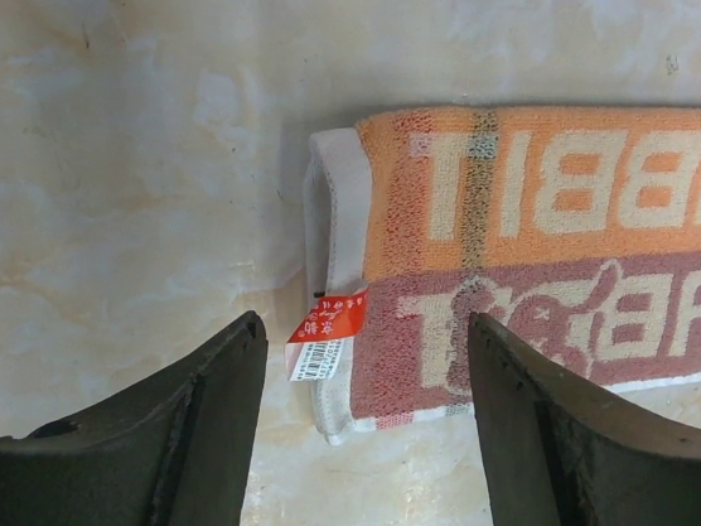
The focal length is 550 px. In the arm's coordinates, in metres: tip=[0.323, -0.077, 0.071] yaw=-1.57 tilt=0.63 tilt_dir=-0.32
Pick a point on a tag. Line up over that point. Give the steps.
Tag: at (322, 339)
Going straight down, the gripper lands at: (337, 278)
Offset right in the image ~ -0.007 m
Offset up in the image ~ -0.019 m
Image right, in the arm's axes = (cos(yaw), sin(yaw)) = (cos(-1.57), sin(-1.57)) = (0.001, -1.000)
Image up, in the arm's axes = (-sin(yaw), cos(yaw)) = (1.000, 0.001)
Move = offset right * image right + offset up * image up = -0.007 * (0.001, -1.000) + (-0.019) * (1.000, 0.001) = (-0.019, 0.007) m
New position = tip + move = (0.323, -0.077) + (-0.019, 0.007) = (0.304, -0.070) m
Distance to move = sqrt((-0.019)**2 + 0.007**2) = 0.02025 m
Lined up to begin with (within 0.02 m)? 0.02025 >= 0.02, so no
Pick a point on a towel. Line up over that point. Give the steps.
Towel: at (662, 235)
Going straight down, the gripper lands at: (337, 278)
Offset right in the image ~ 0.148 m
Offset up in the image ~ 0.005 m
Image right, in the arm's axes = (cos(yaw), sin(yaw)) = (cos(-1.57), sin(-1.57)) = (0.001, -1.000)
Image up, in the arm's axes = (-sin(yaw), cos(yaw)) = (1.000, 0.001)
Move = offset right * image right + offset up * image up = 0.148 * (0.001, -1.000) + 0.005 * (1.000, 0.001) = (0.005, -0.148) m
New position = tip + move = (0.323, -0.077) + (0.005, -0.148) = (0.328, -0.225) m
Distance to move = sqrt(0.005**2 + (-0.148)**2) = 0.148 m
Lined up to begin with (within 0.02 m)? 0.148 >= 0.02, so no
